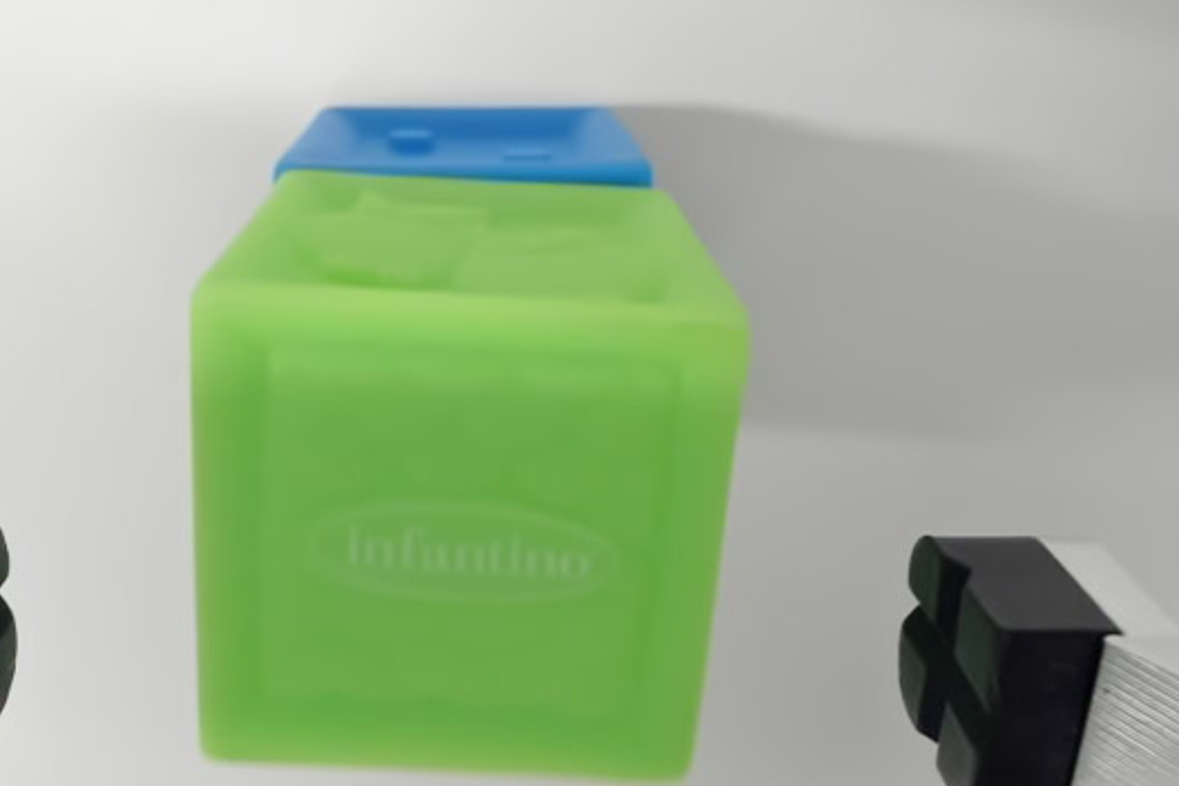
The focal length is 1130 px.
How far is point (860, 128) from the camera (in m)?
0.209
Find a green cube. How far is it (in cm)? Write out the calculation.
Position in the image: (467, 387)
Edge pixels: (194, 461), (727, 487)
Size in pixels = √((727 − 194)² + (487 − 461)²) = 534 px
Real size ≈ 5.3 cm
Depth = focal length × real size / size in pixels = 1130 × 5.3 / 534 = 11.2 cm
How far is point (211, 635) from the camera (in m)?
0.118
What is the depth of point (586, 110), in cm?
20.7
